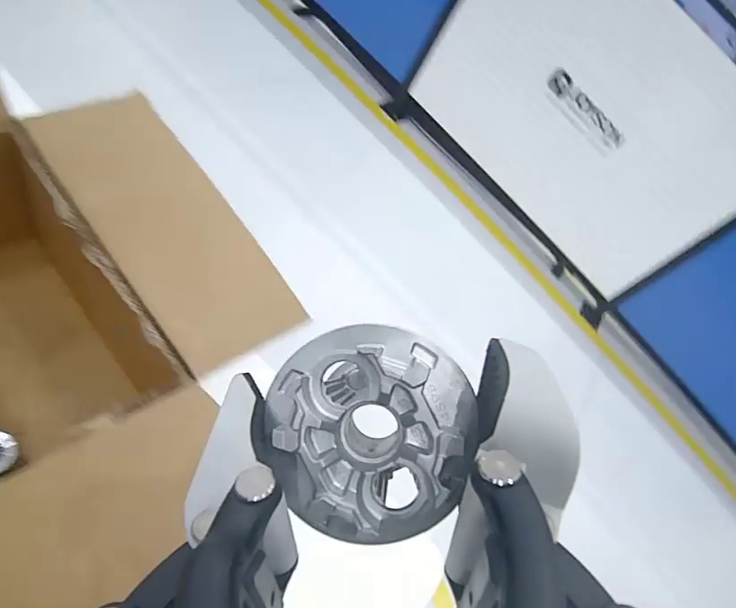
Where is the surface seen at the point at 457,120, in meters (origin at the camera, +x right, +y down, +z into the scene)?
(0.442, -0.903, 2.270)

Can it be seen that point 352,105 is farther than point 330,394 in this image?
Yes

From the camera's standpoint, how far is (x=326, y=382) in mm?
114

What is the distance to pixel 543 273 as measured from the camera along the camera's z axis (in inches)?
86.04

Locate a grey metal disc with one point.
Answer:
(368, 433)

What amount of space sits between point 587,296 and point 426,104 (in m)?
1.31

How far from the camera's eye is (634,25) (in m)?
1.67

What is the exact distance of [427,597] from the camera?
468 millimetres

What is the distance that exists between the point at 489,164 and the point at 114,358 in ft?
7.03

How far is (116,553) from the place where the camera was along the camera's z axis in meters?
0.24

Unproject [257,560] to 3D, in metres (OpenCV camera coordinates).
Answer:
(-0.021, 0.049, 0.078)

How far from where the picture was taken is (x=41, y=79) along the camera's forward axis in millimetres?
1473

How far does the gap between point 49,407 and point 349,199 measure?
150.9 cm

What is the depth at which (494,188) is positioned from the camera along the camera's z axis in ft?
7.57

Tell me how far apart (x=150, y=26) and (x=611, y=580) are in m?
2.75

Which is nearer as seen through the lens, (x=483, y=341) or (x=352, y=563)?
(x=352, y=563)

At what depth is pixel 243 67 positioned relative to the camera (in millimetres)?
2009
